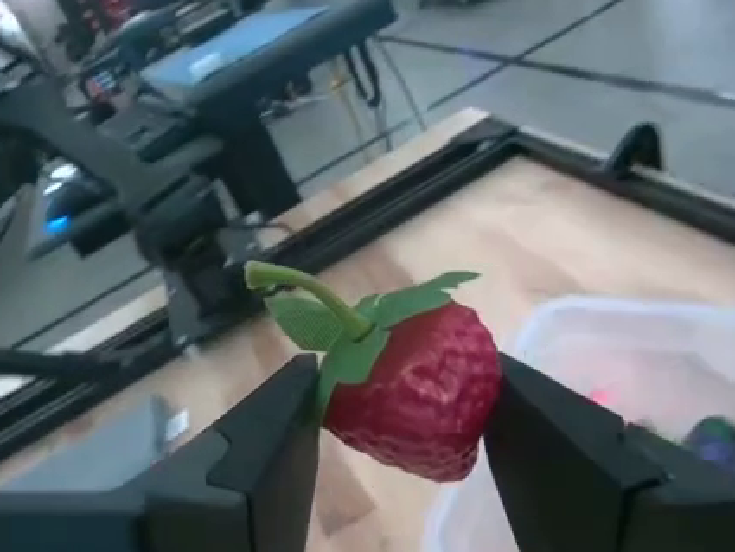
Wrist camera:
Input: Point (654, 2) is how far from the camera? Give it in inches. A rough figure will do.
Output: Looks like 125 in.
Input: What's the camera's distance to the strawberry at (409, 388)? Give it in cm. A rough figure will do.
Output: The depth is 9 cm.
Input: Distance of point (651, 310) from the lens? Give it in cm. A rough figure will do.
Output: Around 30 cm.
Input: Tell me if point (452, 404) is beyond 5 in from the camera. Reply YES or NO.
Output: NO
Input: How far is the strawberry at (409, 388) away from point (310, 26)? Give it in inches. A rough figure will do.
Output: 39 in
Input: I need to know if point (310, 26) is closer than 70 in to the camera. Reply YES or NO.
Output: YES
